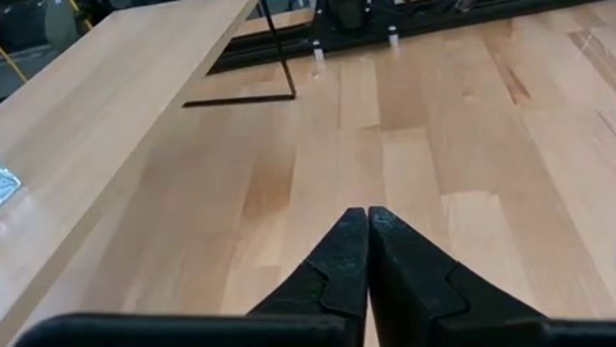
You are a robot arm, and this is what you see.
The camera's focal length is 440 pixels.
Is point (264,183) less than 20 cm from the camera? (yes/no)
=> No
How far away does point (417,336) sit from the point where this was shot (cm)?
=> 6.6 cm
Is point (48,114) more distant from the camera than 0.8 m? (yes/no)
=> No
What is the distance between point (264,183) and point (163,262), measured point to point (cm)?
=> 12.5 cm
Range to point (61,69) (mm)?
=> 427 mm
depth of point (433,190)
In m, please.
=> 0.397 m
